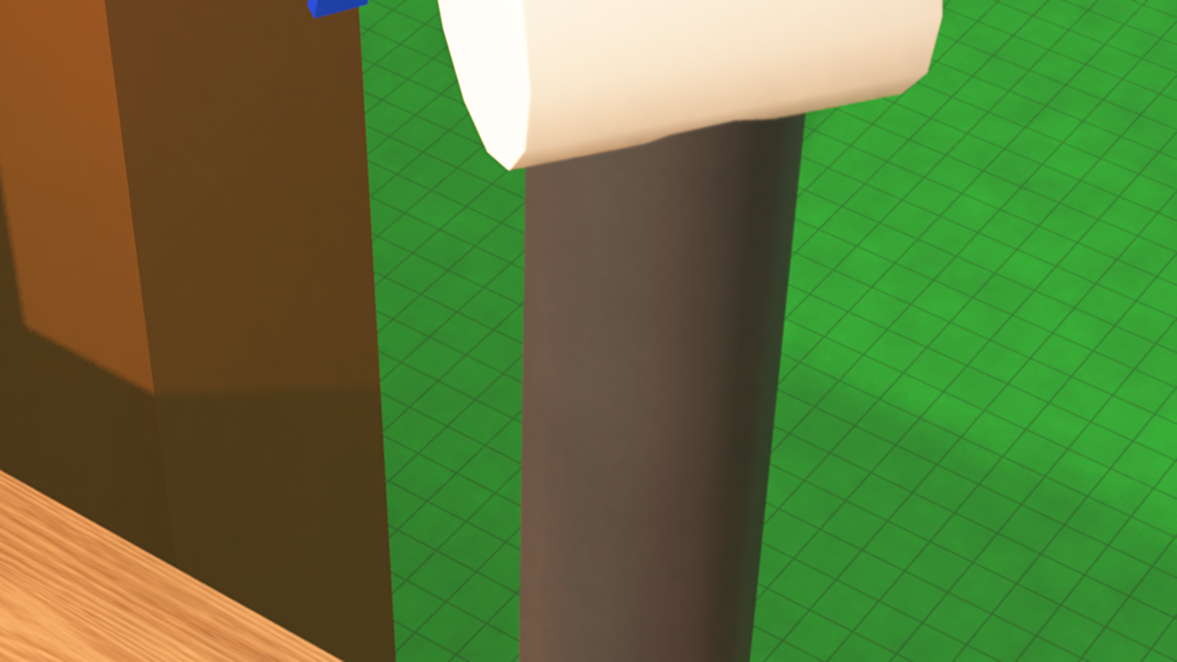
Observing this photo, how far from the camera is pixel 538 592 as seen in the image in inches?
34.25

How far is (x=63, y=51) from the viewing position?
1.575 metres

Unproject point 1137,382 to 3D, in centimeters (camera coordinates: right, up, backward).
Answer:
(47.1, -4.5, -257.0)

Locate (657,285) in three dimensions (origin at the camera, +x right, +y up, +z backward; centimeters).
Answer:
(1.7, 1.1, -75.7)

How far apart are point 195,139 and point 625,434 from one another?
0.886 meters

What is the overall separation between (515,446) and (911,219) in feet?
1.518

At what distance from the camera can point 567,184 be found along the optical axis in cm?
74.6

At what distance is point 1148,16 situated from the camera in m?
2.961

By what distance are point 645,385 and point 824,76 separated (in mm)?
114

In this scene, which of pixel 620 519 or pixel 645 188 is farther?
pixel 620 519

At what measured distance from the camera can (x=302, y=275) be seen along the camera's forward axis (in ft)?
5.897

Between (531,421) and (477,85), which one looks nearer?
(477,85)

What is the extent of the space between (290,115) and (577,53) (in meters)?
1.053

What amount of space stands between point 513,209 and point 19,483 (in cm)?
130.2

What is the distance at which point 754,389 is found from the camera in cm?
80.2

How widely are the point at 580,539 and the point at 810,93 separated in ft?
0.583

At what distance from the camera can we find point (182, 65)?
5.274 feet

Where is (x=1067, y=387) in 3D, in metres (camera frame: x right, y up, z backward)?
(0.409, -0.048, -2.566)

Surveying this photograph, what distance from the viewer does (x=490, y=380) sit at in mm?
2569

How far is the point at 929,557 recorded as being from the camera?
95.16 inches

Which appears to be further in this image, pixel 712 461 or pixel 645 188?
pixel 712 461
